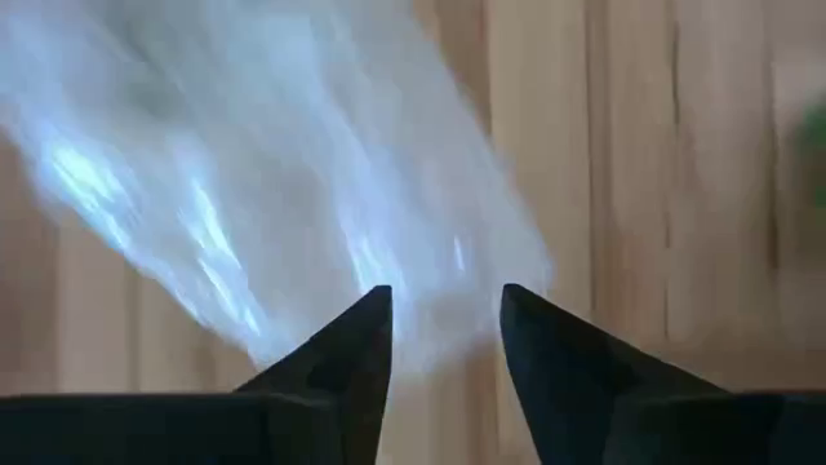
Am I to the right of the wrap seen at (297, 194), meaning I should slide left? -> Yes.
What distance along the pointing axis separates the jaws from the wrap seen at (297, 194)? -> Around 155 millimetres.
